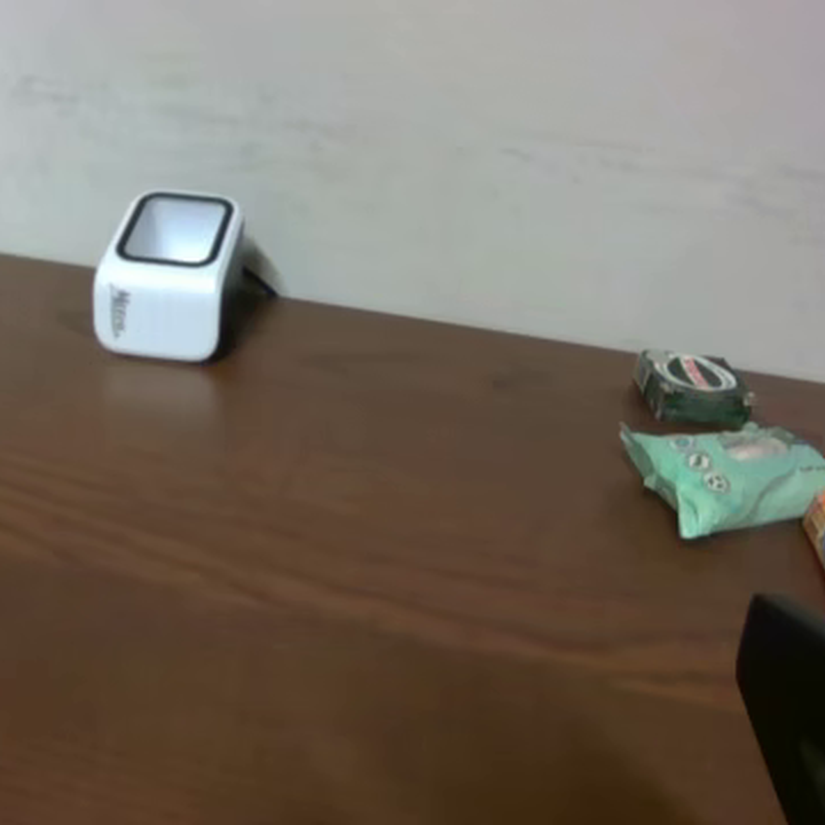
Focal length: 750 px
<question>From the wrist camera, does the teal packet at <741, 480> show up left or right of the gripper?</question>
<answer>right</answer>
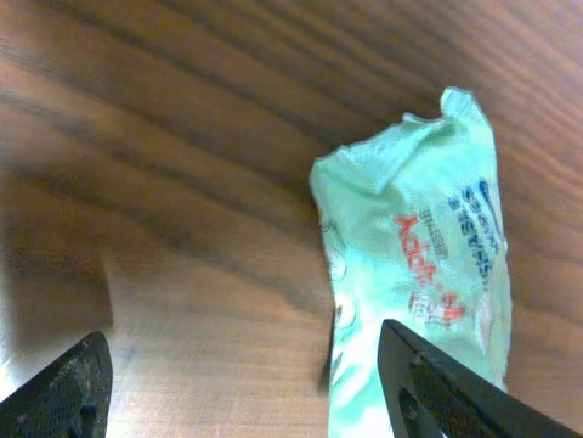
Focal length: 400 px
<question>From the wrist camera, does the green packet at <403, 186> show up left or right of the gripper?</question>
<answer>right</answer>
